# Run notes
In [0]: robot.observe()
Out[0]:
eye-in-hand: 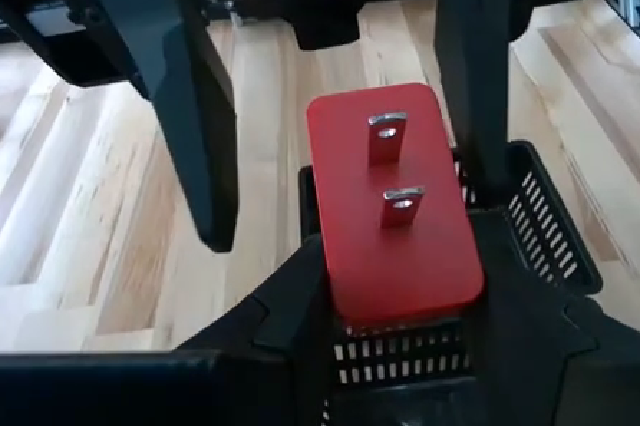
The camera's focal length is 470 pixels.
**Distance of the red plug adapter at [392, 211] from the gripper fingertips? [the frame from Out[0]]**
26 mm.

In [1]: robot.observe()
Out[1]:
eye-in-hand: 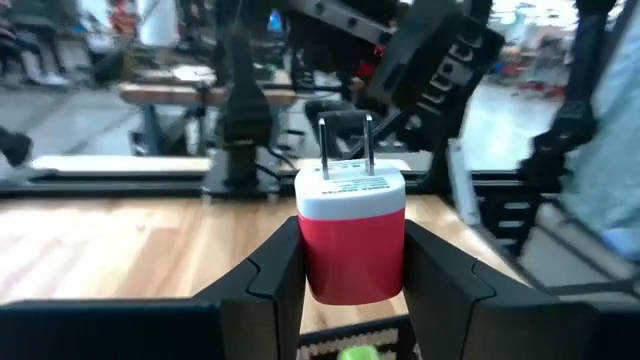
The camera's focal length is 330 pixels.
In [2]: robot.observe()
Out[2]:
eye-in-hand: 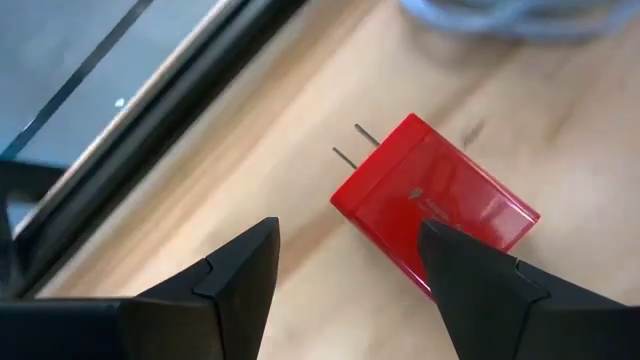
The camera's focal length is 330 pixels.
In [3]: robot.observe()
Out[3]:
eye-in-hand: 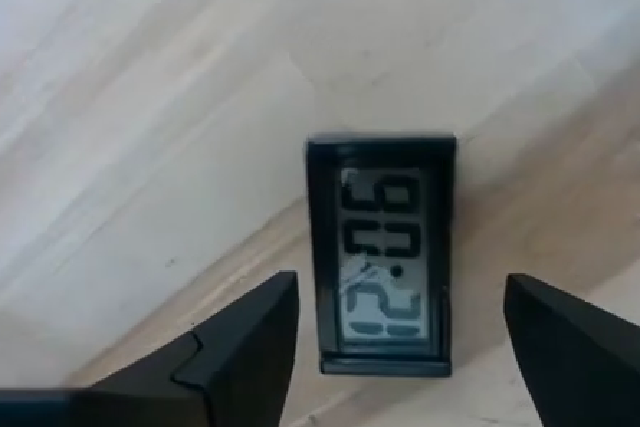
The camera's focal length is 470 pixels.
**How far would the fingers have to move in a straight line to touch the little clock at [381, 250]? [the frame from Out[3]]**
18 mm.

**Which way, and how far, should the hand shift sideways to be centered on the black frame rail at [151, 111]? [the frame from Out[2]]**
Left 91 mm.

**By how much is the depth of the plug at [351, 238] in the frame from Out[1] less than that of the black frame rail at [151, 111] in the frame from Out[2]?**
65 mm.

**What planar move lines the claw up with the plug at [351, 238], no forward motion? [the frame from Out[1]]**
Left 2 mm, then up 11 mm.

